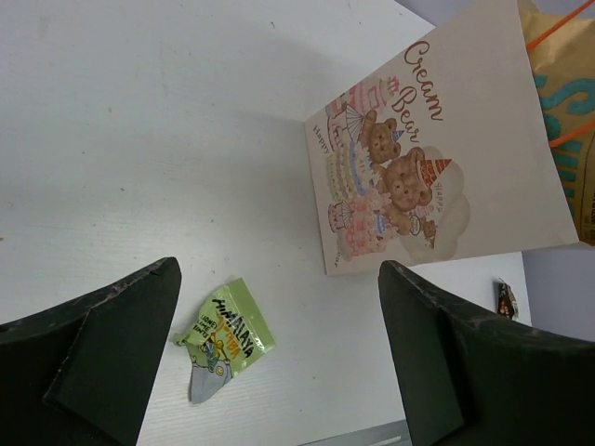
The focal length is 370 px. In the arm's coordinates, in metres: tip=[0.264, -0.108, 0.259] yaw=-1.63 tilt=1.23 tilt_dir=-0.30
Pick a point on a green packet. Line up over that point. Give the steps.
Green packet: at (230, 334)
Spot straight below the gripper: (141, 301)
Offset right in the picture ~ 0.090 m
Offset up in the picture ~ -0.031 m
Picture right, in the arm's axes = (cos(yaw), sin(yaw)) = (cos(-1.63), sin(-1.63)) = (-0.059, -0.998)
Picture up, in the arm's axes = (-sin(yaw), cos(yaw)) = (0.998, -0.059)
Move = offset right * picture right + offset up * picture up = 0.090 * (-0.059, -0.998) + (-0.031) * (0.998, -0.059) = (-0.036, -0.088) m
New position = tip + move = (0.264, -0.108) + (-0.036, -0.088) = (0.228, -0.196) m
Length of the move = sqrt((-0.036)**2 + (-0.088)**2) = 0.095 m
Lined up already (within 0.02 m)? 0.095 >= 0.02, so no
